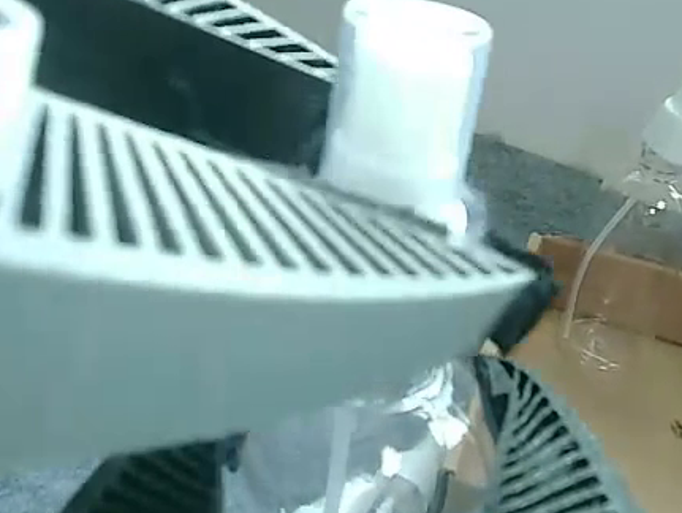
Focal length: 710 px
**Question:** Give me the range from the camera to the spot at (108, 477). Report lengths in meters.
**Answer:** 0.09 m

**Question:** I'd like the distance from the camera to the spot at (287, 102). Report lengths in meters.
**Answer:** 0.10 m

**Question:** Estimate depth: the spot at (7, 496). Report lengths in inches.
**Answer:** 10 in

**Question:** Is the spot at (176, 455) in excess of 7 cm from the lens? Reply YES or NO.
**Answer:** YES

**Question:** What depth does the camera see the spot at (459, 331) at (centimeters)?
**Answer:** 8 cm

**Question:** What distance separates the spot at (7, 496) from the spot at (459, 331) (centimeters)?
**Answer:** 24 cm

